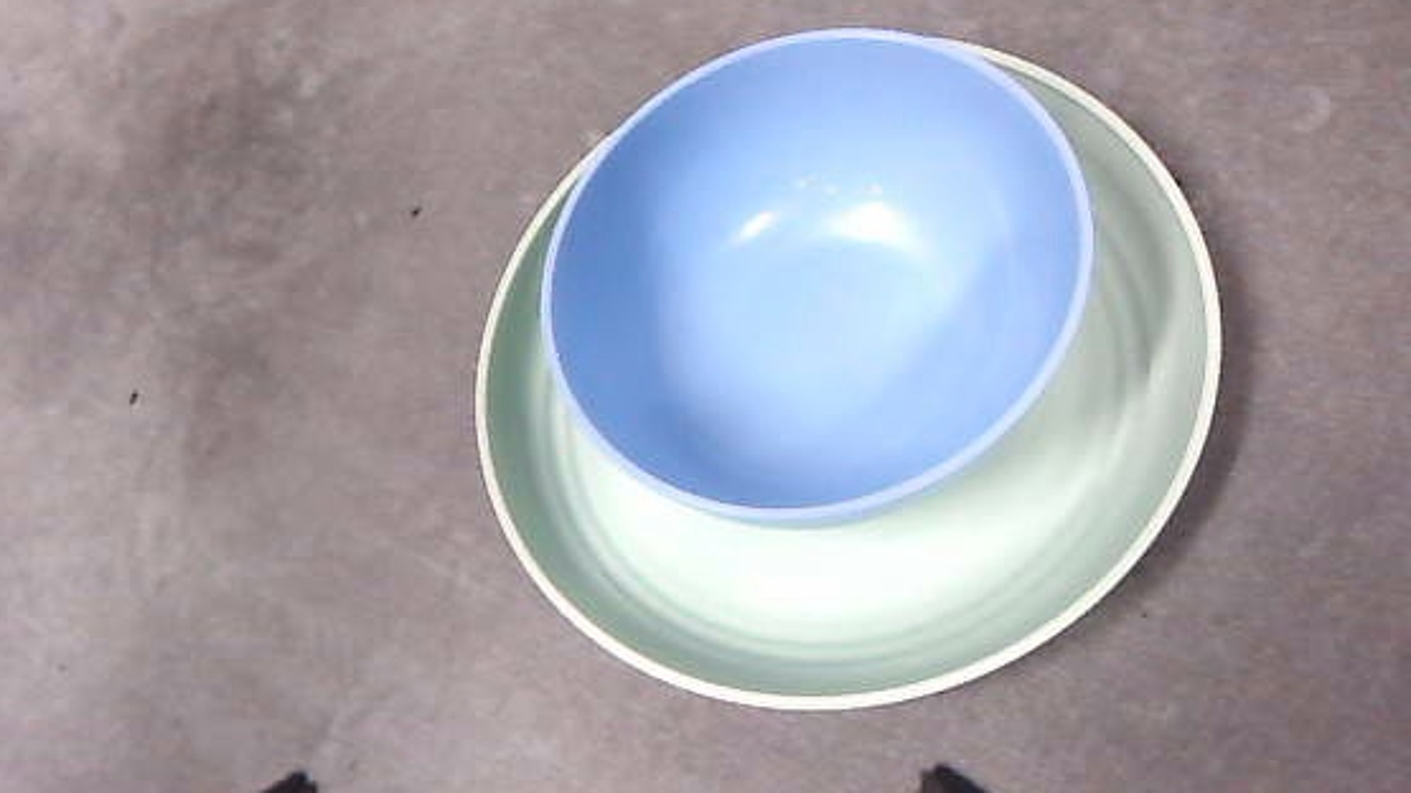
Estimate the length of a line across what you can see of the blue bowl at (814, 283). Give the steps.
True span ~ 13.6 cm
Edges: (629, 464), (1013, 79)
Span in pixels = sqrt((1013 - 629)**2 + (464 - 79)**2) = 544 px
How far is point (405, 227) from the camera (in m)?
0.403
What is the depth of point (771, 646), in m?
0.313
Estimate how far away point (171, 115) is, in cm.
45.4
